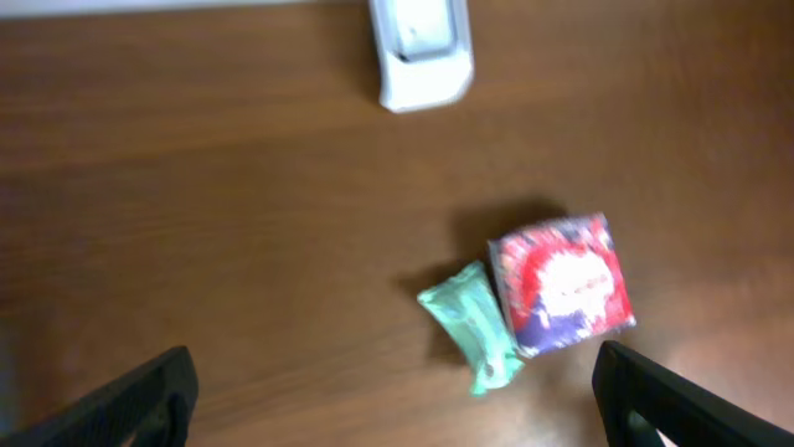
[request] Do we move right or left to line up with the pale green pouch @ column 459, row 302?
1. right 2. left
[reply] 1
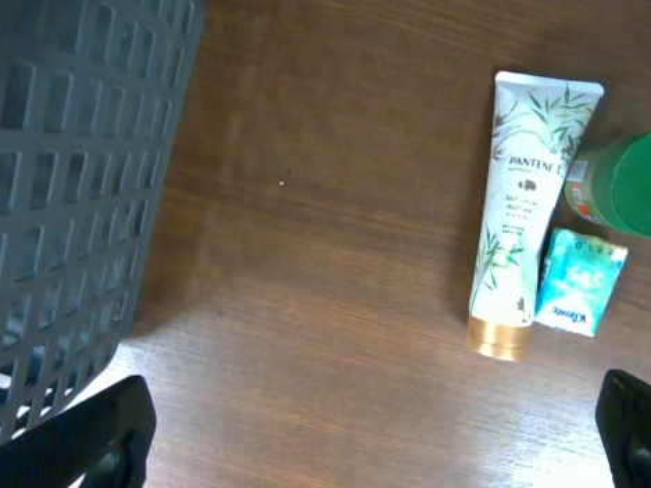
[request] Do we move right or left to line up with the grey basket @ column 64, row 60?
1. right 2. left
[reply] 2
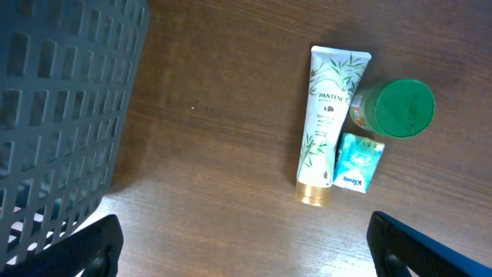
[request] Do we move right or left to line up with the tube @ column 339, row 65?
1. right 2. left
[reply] 1
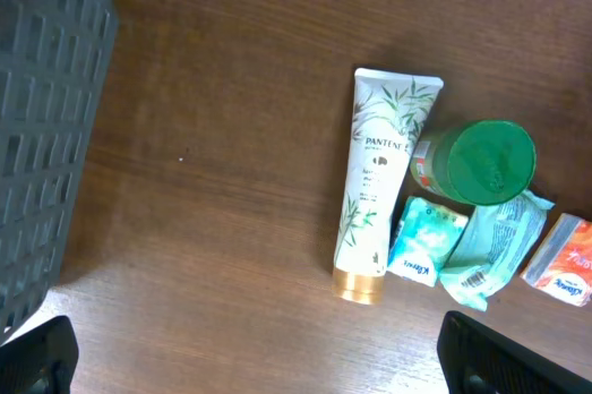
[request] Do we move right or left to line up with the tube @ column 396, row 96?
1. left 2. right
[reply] 2
